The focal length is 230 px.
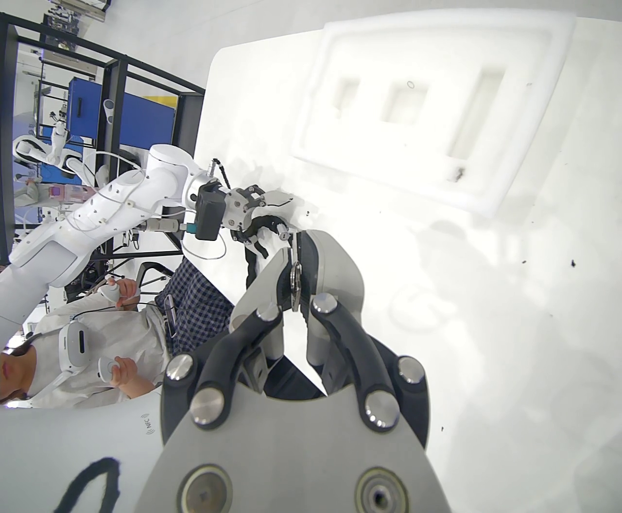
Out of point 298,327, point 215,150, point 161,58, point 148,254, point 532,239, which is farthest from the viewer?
point 161,58

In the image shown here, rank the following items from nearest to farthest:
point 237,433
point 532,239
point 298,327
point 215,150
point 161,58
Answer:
point 237,433 < point 532,239 < point 298,327 < point 215,150 < point 161,58

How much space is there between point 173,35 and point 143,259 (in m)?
2.42

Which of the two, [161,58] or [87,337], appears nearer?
[87,337]

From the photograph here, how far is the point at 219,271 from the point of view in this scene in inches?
24.60

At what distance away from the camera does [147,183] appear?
405 mm

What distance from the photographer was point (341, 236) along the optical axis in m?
0.39

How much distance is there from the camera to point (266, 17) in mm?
1238

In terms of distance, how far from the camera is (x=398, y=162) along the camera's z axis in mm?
295

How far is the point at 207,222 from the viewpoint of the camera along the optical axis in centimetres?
33.8

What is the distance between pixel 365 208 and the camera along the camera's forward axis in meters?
0.36

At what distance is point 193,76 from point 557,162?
2301mm

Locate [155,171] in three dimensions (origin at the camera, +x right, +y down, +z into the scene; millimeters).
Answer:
(-267, -134, 404)

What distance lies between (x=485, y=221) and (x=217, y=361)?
317 mm

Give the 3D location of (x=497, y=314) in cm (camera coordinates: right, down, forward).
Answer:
(22.5, 7.9, 26.1)

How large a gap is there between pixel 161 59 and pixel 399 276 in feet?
10.05

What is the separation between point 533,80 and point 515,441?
15.85 inches

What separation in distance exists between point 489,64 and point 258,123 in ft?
1.34

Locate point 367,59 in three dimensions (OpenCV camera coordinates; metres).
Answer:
(0.086, -0.262, 0.313)

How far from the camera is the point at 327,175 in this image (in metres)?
0.40

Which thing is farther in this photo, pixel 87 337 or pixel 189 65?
pixel 189 65

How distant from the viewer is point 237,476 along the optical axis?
0.149ft

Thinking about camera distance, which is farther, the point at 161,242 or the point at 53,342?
the point at 161,242
